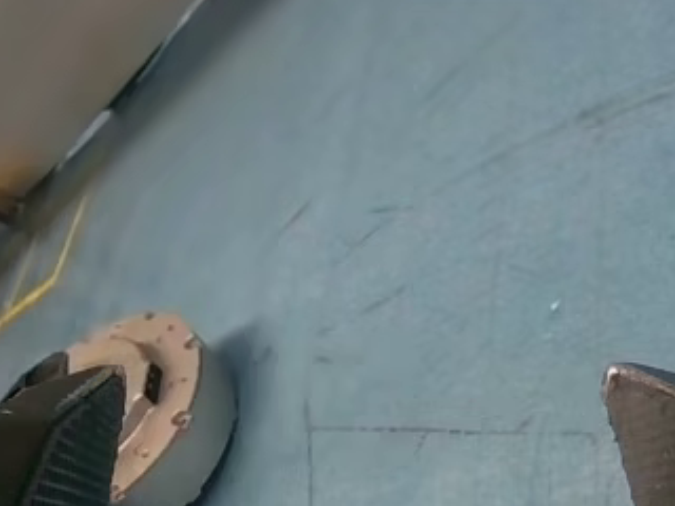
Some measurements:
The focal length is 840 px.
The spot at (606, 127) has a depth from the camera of 22.5 centimetres.
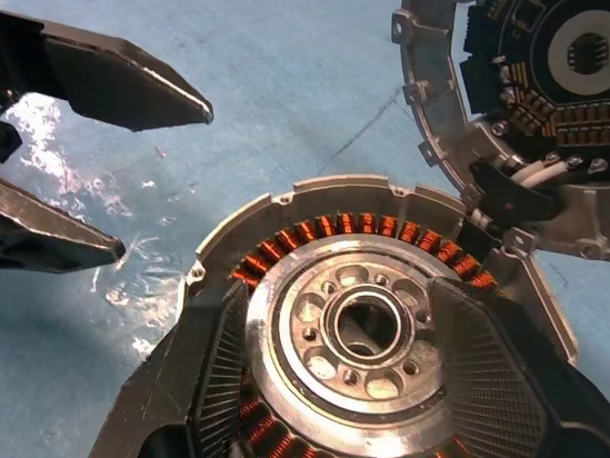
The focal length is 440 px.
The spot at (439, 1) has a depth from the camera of 10.3 centimetres.
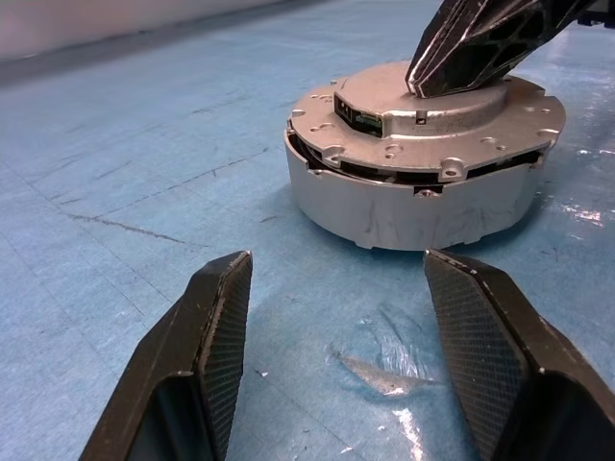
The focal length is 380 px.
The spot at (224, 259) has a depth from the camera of 10.8 centimetres.
